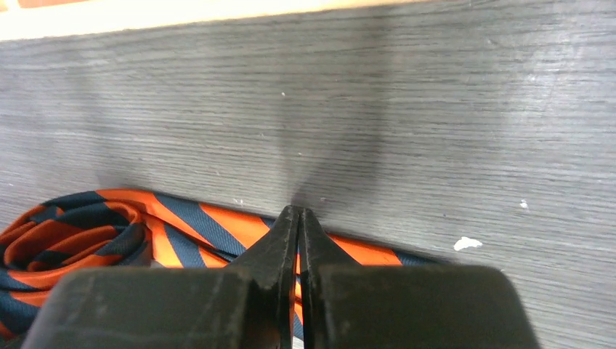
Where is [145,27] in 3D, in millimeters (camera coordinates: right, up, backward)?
(-64, 61, -126)

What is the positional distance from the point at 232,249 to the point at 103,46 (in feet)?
0.366

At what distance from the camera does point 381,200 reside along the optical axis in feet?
0.435

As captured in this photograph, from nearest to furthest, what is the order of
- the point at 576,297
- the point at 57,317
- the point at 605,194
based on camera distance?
the point at 57,317
the point at 605,194
the point at 576,297

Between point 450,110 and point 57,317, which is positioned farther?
point 450,110

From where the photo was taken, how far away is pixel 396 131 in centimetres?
11.6

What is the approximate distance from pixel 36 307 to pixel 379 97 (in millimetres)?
169

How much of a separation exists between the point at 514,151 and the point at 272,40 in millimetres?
93

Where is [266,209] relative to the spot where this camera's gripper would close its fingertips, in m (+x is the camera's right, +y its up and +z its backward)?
(-0.016, 0.003, -0.006)

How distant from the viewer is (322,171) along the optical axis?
0.442ft

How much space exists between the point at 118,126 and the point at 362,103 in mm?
124

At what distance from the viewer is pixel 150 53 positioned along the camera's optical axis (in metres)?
0.132

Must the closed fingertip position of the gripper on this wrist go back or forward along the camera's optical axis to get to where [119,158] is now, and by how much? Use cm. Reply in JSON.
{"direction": "forward", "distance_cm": 2.1}

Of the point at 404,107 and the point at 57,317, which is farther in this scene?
the point at 404,107

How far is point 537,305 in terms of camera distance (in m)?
0.135

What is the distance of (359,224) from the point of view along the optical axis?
0.468ft

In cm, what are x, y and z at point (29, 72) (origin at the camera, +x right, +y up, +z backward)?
(-14.1, 5.4, -15.9)

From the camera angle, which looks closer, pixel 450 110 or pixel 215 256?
pixel 450 110

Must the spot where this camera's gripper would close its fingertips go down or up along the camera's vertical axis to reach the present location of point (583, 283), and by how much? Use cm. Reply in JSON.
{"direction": "down", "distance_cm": 2.4}

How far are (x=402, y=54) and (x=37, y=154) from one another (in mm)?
218

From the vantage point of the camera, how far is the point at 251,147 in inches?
5.50

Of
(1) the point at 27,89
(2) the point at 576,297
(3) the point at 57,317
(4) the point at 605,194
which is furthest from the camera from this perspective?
(1) the point at 27,89

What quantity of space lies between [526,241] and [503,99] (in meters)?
0.059

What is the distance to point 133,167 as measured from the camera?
171 millimetres

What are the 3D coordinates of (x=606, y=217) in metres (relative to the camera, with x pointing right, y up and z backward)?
(0.105, -0.014, -0.108)

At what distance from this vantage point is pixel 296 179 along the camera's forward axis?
0.462 ft

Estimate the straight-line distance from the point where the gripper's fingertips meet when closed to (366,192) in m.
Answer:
0.036
